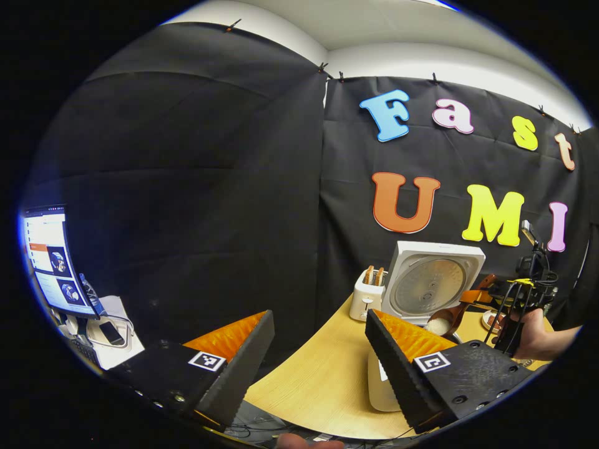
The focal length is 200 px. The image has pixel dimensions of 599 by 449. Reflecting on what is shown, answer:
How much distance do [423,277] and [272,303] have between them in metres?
0.692

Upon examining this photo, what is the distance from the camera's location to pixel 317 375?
1.208 ft

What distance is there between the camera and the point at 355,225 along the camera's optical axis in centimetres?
92.9

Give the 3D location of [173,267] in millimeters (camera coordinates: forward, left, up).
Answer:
(547, 420, -156)

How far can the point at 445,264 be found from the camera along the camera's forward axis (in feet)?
1.101

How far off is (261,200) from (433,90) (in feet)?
3.576

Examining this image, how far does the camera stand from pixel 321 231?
0.998m

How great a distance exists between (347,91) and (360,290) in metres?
1.140

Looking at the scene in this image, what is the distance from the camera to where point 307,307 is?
1016mm

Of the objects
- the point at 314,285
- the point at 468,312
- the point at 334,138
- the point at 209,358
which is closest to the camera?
the point at 209,358

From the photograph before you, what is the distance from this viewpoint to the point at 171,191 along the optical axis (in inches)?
20.20

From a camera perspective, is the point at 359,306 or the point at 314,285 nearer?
the point at 359,306

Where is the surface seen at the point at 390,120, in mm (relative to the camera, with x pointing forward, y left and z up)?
(787, -431, 595)

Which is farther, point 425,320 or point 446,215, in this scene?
point 446,215

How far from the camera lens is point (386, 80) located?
742mm

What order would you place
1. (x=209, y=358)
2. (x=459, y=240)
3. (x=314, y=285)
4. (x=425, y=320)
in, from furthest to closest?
(x=314, y=285)
(x=459, y=240)
(x=425, y=320)
(x=209, y=358)

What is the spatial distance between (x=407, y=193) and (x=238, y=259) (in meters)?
0.792

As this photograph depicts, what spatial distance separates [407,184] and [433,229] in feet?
0.887

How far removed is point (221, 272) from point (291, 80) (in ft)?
3.233

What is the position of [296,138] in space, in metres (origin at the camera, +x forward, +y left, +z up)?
(0.810, 0.024, 0.431)

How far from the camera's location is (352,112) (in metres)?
0.869

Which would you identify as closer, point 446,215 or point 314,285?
point 446,215

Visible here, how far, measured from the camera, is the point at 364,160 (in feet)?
2.892
